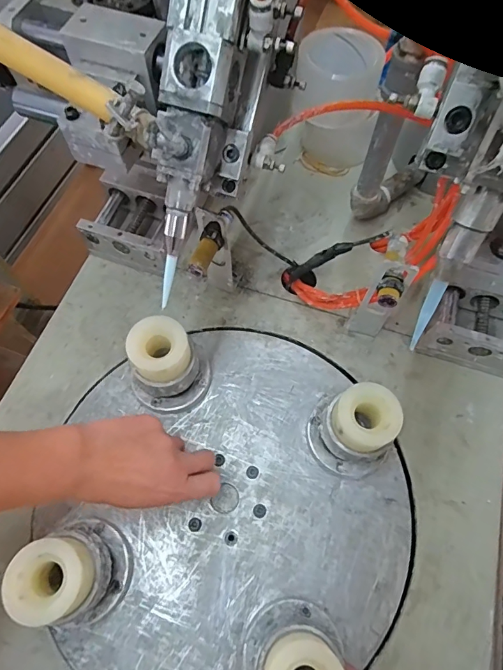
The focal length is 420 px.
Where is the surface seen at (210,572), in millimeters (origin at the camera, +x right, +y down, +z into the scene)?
(-36, 209, 372)

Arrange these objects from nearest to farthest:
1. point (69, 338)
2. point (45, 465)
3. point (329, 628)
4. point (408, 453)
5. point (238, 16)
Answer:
point (238, 16) < point (45, 465) < point (329, 628) < point (408, 453) < point (69, 338)

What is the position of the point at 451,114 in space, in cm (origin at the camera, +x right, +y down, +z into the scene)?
(9.4, -10.3, 19.8)

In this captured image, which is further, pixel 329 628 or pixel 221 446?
pixel 221 446

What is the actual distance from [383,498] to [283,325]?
203 mm

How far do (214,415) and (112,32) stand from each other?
13.13 inches

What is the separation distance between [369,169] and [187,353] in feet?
0.907

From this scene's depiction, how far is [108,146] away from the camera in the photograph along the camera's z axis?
1.088ft

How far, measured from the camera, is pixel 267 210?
0.536 metres

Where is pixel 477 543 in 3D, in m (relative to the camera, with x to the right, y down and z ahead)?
(0.204, 0.189, 0.381)

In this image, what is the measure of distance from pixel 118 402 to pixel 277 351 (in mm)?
176

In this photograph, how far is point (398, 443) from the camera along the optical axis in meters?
0.420

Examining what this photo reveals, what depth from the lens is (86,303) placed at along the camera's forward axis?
0.480 metres

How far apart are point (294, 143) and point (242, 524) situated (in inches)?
19.42

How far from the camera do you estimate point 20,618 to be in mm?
279

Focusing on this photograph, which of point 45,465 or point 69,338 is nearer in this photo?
point 45,465

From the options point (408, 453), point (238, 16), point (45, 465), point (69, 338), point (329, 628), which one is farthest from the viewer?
point (69, 338)

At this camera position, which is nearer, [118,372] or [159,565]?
[159,565]

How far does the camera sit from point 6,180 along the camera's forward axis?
53.6 centimetres

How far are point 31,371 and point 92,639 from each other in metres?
0.256

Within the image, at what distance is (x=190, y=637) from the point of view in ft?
1.151

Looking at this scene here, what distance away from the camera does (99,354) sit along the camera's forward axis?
45.4cm

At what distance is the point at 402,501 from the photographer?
1.308 ft
